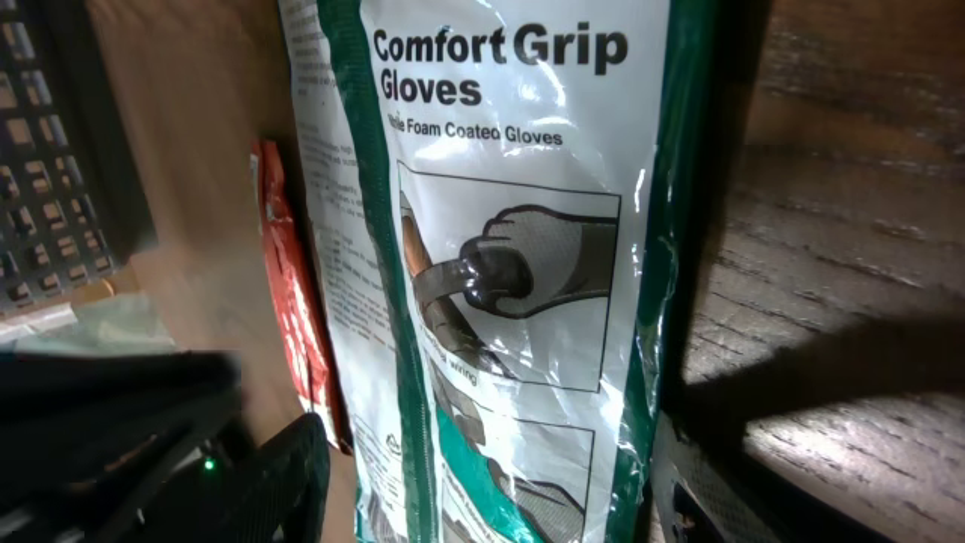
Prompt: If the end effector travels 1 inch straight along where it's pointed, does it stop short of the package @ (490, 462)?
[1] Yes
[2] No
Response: 2

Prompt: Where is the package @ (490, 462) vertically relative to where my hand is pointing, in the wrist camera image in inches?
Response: Down by 0.5 inches

